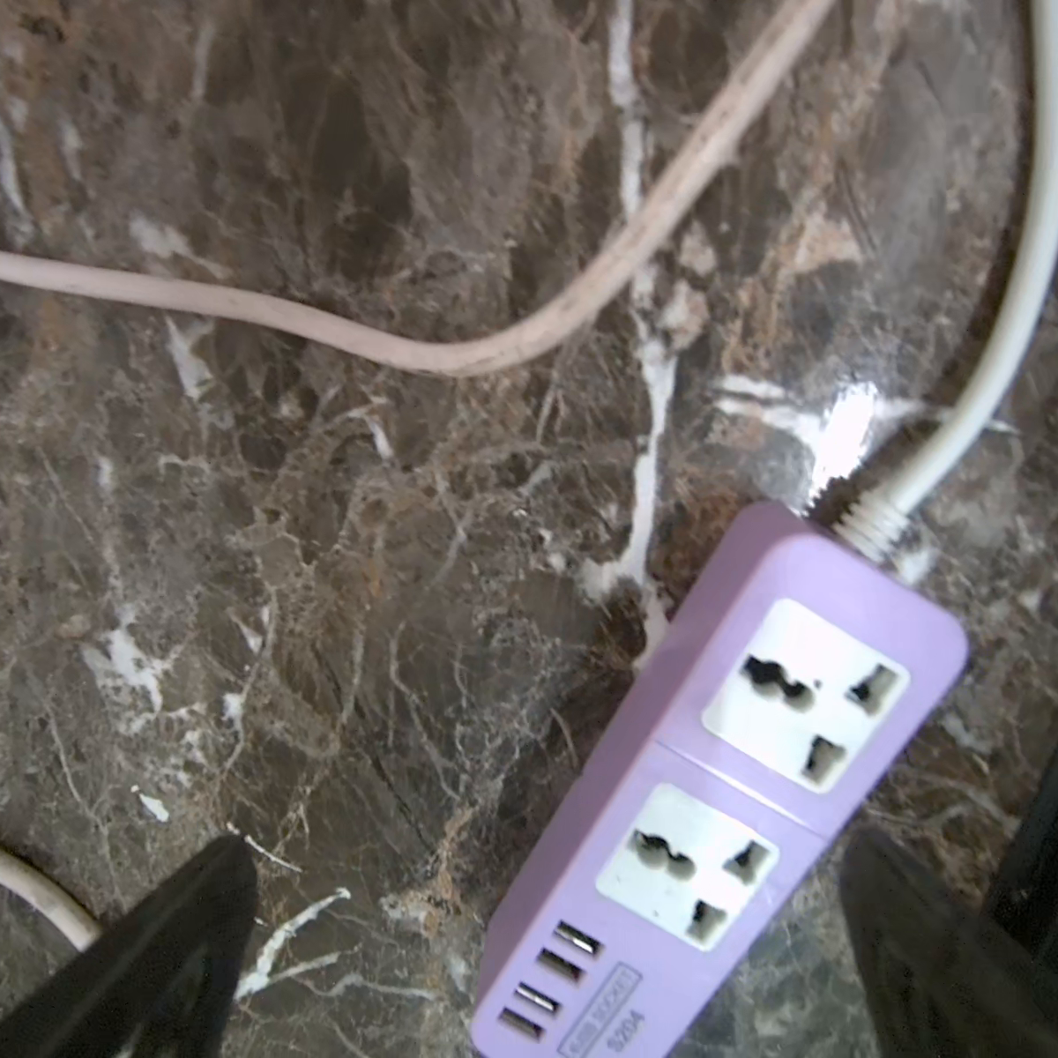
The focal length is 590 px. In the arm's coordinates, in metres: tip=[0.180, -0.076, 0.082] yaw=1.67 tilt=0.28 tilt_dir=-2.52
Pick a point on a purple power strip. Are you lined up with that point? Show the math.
Purple power strip: at (594, 982)
Where the gripper would land: (582, 651)
Error right in the image ≈ 0.007 m
Error up in the image ≈ -0.073 m
Image right, in the arm's axes = (cos(yaw), sin(yaw)) = (cos(1.67), sin(1.67)) = (-0.099, 0.995)
Image up, in the arm's axes = (-sin(yaw), cos(yaw)) = (-0.995, -0.099)
Move = error right × image right + error up × image up = 0.007 × (-0.099, 0.995) + (-0.073) × (-0.995, -0.099) = (0.072, 0.014) m
Target = tip + move = (0.180, -0.076) + (0.072, 0.014) = (0.252, -0.062) m
Length of the move = √(0.072² + 0.014²) = 0.073 m
Lined up (within 0.02 m)? 0.073 ≥ 0.02, so no
